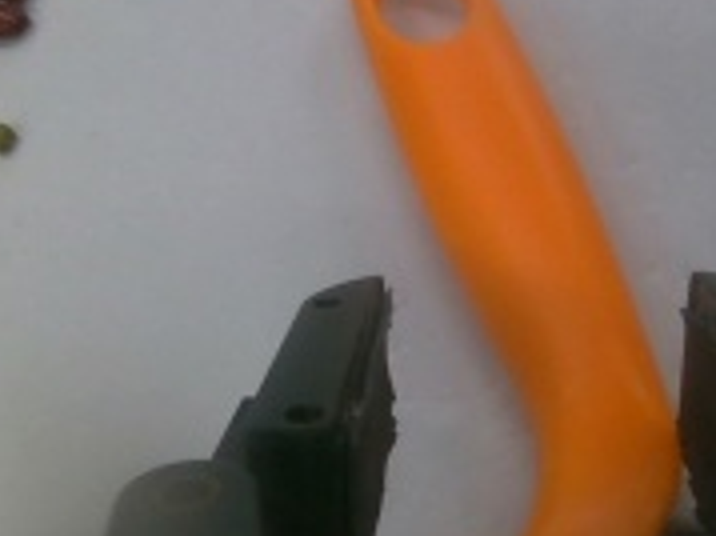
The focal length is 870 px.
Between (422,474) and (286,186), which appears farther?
(286,186)

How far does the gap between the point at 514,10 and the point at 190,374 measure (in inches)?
3.39

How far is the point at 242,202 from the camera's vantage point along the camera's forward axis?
15.4 centimetres

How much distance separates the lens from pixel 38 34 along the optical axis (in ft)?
0.591

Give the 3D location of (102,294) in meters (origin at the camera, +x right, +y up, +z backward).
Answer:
(-0.043, -0.005, -0.154)

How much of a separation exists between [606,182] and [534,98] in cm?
2.5

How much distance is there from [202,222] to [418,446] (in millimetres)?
55

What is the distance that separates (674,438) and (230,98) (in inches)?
4.08

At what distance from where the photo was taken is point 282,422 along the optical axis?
0.074 metres

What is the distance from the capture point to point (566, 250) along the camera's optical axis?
0.350 ft

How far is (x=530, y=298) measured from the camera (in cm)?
10.5

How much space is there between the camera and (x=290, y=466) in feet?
0.239

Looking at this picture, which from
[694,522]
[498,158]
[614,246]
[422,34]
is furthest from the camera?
[422,34]

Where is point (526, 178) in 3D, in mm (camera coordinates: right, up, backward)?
(22, 12, -113)

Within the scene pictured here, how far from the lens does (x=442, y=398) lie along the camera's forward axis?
133mm

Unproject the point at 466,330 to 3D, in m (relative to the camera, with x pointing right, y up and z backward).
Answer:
(0.017, -0.010, -0.136)

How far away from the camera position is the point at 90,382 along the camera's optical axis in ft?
0.484

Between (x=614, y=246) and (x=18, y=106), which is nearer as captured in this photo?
(x=614, y=246)

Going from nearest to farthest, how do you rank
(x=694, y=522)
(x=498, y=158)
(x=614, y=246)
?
(x=694, y=522) < (x=498, y=158) < (x=614, y=246)

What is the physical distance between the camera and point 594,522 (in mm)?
92

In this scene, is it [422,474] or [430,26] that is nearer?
[422,474]
